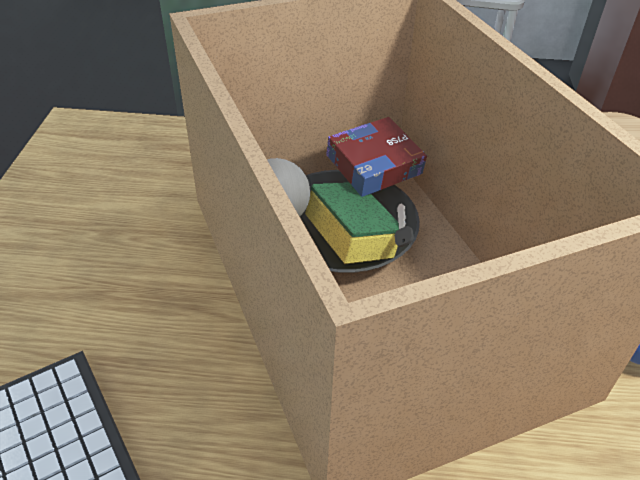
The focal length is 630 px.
- What is the distance between the camera and the box located at [375, 156]? (Unit: millimeters) Number only.
= 644
- I want to know how far the spot at [360, 296] is from the camera. (Unit: millimeters) Number only.
= 619
- Is the key located at [403, 230] nearer the camera than the spot at [199, 0] is? True or false?
= True
- Along the viewing direction, how far away is the sponge located at [352, 222]? (Unit: millimeters) Number only.
= 595
